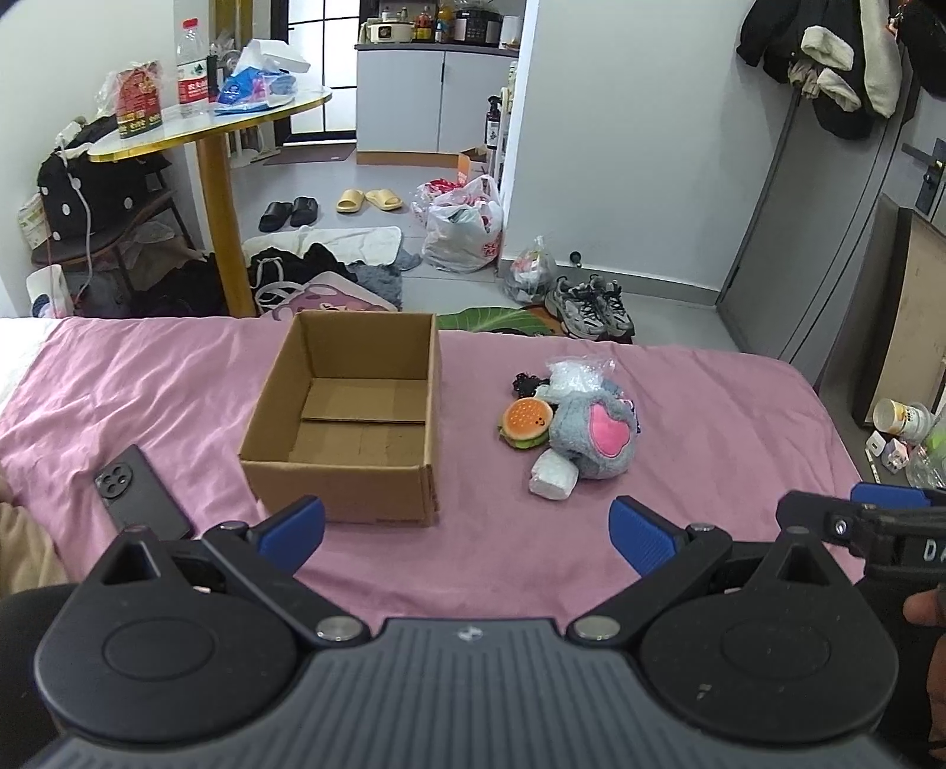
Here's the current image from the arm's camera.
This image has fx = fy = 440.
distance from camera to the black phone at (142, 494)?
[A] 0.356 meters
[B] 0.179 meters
[A] 0.356 meters

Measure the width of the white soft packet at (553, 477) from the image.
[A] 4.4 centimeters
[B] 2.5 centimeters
[A] 4.4 centimeters

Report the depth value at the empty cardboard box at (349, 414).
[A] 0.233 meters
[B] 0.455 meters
[B] 0.455 meters

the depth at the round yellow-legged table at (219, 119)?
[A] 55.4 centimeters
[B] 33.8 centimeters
[A] 55.4 centimeters

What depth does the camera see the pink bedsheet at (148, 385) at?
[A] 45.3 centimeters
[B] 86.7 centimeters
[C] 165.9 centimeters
[A] 45.3 centimeters

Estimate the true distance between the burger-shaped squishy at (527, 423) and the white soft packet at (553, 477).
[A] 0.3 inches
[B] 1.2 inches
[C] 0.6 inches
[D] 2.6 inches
[D] 2.6 inches

